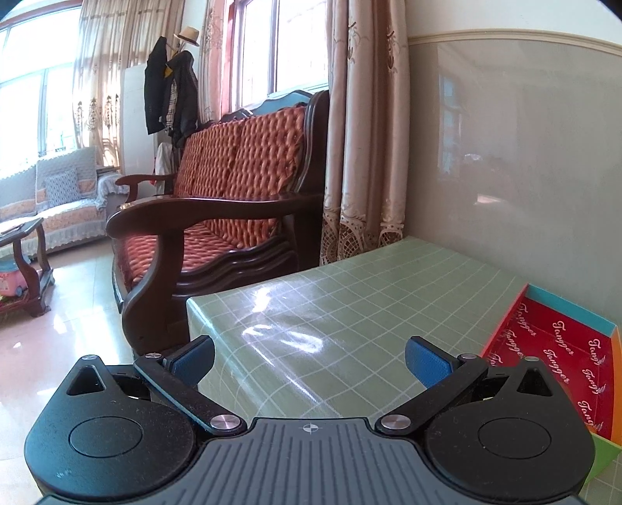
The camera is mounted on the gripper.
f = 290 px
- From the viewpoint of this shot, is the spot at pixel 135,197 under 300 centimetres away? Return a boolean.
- true
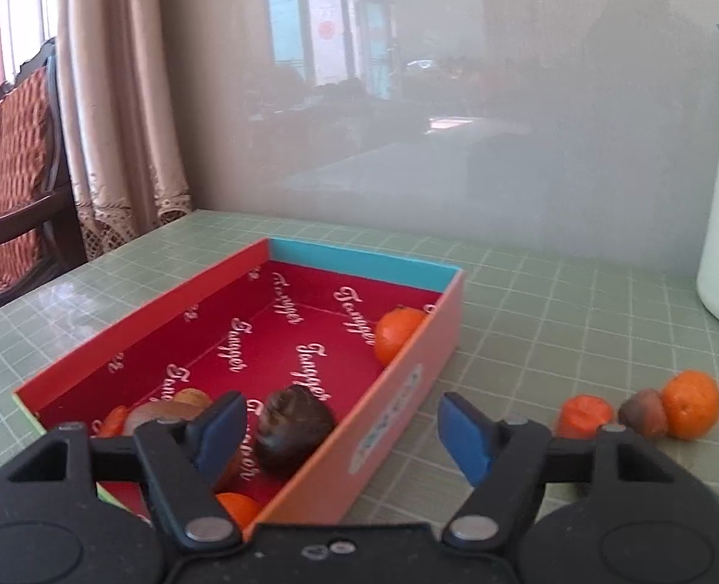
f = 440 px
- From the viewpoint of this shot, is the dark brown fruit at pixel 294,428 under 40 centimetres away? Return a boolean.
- true
